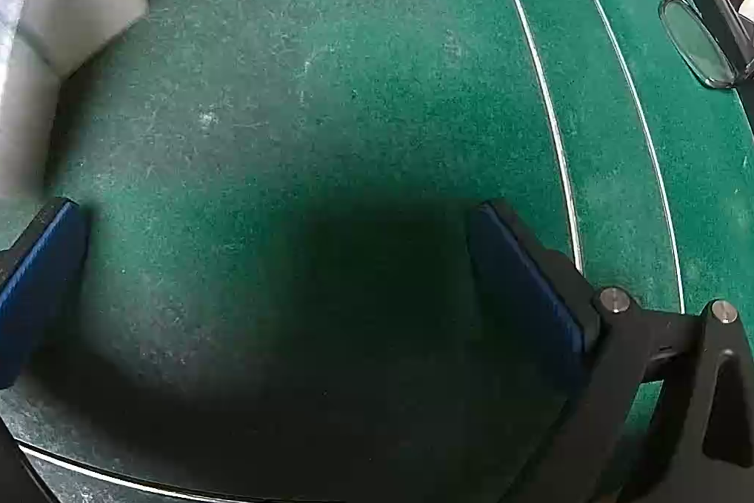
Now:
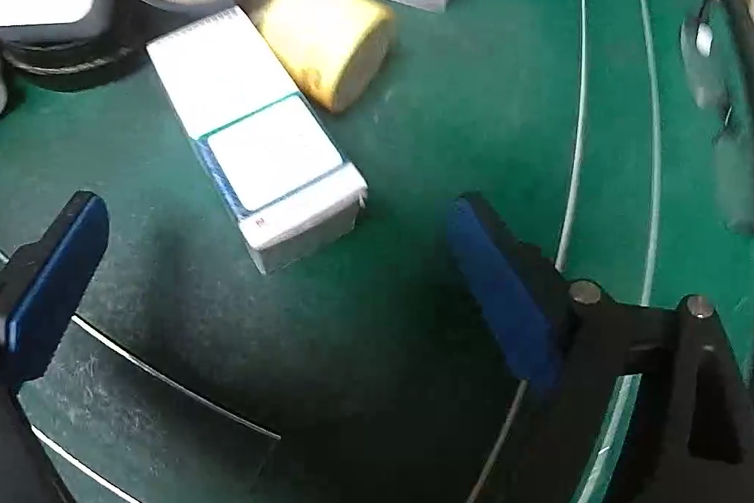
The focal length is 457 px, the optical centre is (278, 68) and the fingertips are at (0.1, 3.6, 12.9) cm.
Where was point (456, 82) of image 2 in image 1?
[378, 28]
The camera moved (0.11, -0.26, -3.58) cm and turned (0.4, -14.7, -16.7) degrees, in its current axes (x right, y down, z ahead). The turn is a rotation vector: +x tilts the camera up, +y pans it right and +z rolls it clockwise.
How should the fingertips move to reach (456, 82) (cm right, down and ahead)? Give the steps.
Same point in image 1: (378, 28)
Lens distortion: too large to triangulate
Depth ≈ 17.2 cm
Right of the camera ≈ 7.1 cm
Down from the camera ≈ 0.6 cm
Offset = (right, down, depth) - fingertips = (7.1, 0.6, 17.2) - (0.1, 3.6, 12.9) = (7.0, -3.0, 4.3) cm
Between the fingers? no
